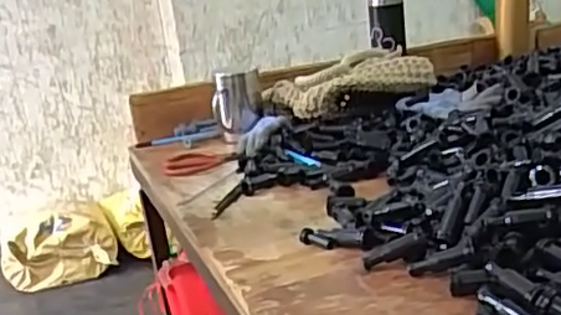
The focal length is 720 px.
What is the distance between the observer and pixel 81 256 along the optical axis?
235.3 centimetres

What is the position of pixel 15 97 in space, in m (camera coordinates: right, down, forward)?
(-0.969, -0.217, 2.676)

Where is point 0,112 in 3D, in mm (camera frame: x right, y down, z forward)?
(-1018, -162, 2655)

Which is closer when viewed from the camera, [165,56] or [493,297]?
[493,297]

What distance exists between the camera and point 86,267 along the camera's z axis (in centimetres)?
235.3

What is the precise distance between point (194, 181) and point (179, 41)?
1.680m

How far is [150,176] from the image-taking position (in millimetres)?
1101

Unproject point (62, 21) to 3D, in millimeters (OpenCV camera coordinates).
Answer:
(-793, -491, 2683)

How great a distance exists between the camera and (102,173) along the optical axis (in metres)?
2.794

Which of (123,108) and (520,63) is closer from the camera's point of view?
(520,63)

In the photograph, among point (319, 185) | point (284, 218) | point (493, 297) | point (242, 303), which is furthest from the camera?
point (319, 185)

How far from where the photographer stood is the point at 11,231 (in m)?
2.767

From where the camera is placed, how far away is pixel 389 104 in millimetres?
1110

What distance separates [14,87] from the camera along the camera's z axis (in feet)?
8.710

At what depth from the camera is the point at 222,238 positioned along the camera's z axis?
0.825 meters

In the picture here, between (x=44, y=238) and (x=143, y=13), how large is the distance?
91.5 cm

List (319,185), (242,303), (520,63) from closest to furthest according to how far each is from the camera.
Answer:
(242,303), (319,185), (520,63)

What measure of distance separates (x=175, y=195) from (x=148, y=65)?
1.888 meters

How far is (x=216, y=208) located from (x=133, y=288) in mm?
1409

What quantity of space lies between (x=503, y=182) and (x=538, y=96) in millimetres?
326

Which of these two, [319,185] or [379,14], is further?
[379,14]

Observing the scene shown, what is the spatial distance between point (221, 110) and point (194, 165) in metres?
0.122

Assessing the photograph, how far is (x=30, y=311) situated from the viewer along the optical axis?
7.360 feet
